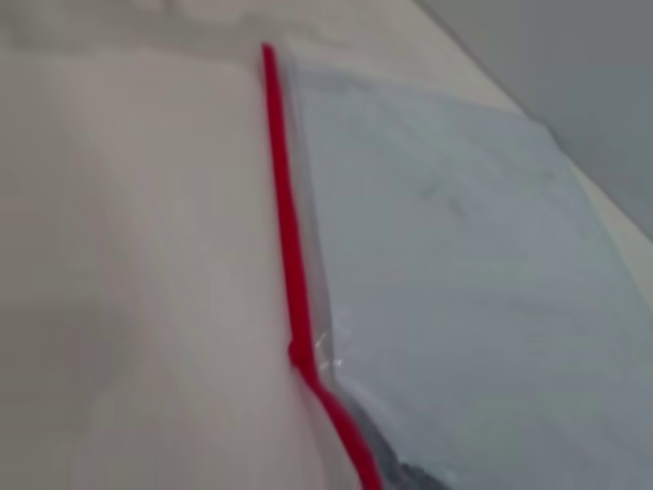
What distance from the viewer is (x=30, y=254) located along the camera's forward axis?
0.851ft

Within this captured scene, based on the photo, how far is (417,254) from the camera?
35.9cm

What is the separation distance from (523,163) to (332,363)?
255 millimetres

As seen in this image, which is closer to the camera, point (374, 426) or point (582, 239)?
point (374, 426)

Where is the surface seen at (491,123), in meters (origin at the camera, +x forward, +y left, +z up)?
(0.489, -0.124, 0.097)

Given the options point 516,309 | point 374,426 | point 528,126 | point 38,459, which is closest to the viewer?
point 38,459

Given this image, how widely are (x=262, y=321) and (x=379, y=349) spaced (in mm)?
61

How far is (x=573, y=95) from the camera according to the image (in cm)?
46.6

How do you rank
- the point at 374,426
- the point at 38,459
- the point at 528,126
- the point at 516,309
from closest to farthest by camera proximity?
the point at 38,459, the point at 374,426, the point at 516,309, the point at 528,126

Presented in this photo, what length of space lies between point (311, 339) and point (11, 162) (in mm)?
159

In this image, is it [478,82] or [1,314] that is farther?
[478,82]

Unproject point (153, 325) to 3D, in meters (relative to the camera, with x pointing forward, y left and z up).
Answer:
(0.261, 0.076, -0.033)

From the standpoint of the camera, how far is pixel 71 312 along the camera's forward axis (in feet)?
0.823

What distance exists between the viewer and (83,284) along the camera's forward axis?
0.260 meters

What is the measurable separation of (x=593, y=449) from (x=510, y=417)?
0.155 feet

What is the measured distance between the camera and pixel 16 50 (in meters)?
0.331

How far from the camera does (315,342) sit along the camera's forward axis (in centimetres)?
29.2

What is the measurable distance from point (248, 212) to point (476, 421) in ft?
0.502

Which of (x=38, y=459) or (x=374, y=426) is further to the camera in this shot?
(x=374, y=426)

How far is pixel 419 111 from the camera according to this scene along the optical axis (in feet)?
1.513

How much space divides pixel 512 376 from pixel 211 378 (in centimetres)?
15.9

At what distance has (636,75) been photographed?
1.401 ft

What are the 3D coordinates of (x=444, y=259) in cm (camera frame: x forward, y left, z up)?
(36.5, -6.6, -0.8)
